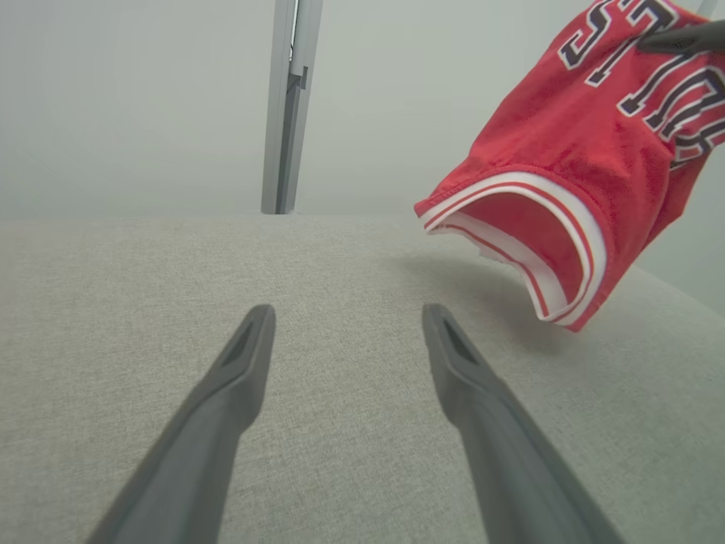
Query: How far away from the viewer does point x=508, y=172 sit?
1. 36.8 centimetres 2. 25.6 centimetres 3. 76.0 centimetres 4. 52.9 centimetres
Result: 2
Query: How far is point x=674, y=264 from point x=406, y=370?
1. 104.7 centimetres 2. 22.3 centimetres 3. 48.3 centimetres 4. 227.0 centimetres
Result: 1
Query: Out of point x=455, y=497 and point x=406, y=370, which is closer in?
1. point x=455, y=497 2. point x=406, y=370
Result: 1
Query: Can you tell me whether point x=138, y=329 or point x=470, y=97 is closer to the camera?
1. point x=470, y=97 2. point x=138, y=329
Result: 2
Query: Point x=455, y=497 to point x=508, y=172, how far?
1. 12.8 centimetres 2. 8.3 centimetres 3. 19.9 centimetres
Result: 3
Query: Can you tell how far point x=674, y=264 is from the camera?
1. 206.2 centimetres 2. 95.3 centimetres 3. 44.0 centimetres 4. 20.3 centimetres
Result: 2
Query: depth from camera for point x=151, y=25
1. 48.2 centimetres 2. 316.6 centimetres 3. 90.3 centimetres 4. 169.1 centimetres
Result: 1
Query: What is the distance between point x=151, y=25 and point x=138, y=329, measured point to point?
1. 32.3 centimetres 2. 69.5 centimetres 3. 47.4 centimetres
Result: 3
